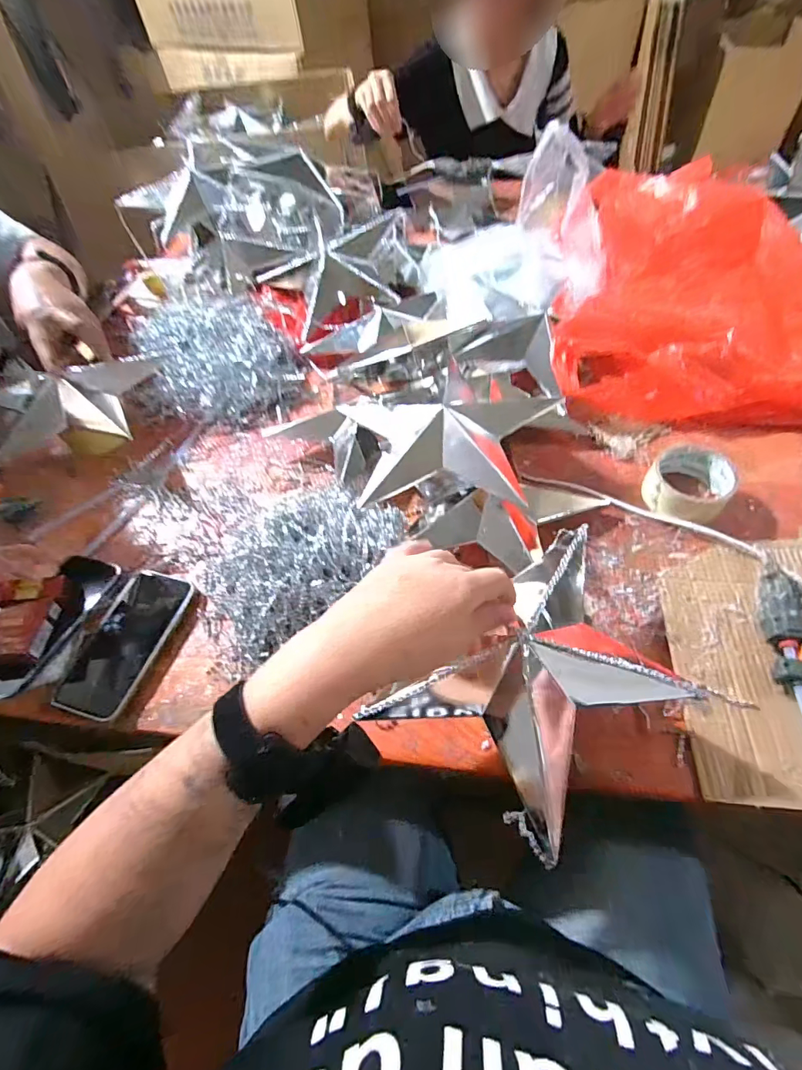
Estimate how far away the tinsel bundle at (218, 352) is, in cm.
73.0
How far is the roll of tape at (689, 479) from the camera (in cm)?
51.5
